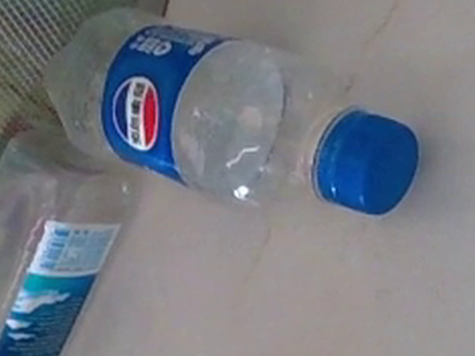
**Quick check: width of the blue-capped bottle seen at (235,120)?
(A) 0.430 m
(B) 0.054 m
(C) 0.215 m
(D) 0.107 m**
B

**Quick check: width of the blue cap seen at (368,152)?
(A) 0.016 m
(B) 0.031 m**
B

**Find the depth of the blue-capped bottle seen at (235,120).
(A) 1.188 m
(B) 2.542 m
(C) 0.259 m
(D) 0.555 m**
C

